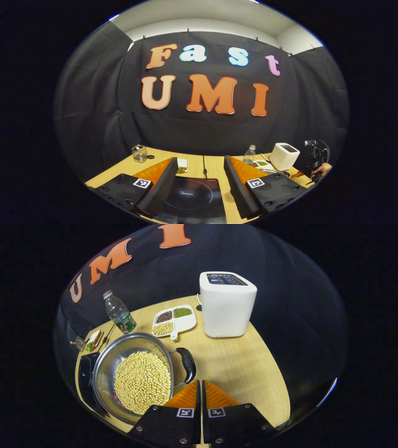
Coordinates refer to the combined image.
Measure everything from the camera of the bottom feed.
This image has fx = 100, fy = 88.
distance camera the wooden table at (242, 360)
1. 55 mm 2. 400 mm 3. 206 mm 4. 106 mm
3.
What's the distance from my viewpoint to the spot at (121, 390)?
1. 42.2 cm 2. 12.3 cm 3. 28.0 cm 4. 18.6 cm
4.
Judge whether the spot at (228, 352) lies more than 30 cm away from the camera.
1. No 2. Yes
1.
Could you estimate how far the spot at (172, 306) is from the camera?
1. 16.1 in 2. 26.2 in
1.
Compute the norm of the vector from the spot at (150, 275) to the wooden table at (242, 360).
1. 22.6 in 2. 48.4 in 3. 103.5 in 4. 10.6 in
1.
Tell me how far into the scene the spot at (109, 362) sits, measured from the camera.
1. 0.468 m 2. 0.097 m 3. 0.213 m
3.
